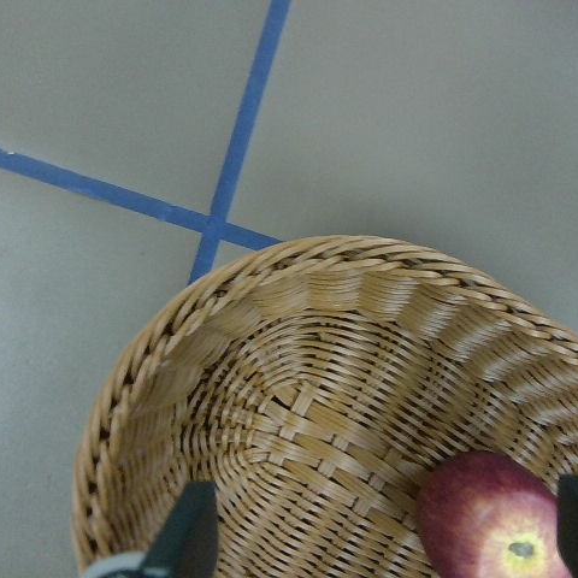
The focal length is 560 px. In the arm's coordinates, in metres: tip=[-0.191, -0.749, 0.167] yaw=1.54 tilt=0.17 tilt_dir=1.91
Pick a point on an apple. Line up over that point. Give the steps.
Apple: at (485, 512)
Where the gripper would land: (322, 382)
Error right in the image ≈ 0.074 m
Error up in the image ≈ -0.059 m
Image right, in the arm's axes = (cos(yaw), sin(yaw)) = (cos(1.54), sin(1.54)) = (0.031, 1.000)
Image up, in the arm's axes = (-sin(yaw), cos(yaw)) = (-1.000, 0.031)
Move = error right × image right + error up × image up = 0.074 × (0.031, 1.000) + (-0.059) × (-1.000, 0.031) = (0.061, 0.072) m
Goal = tip + move = (-0.191, -0.749) + (0.061, 0.072) = (-0.130, -0.677) m
Distance to move = √(0.061² + 0.072²) = 0.094 m
Lined up already (within 0.02 m)? 0.094 ≥ 0.02, so no
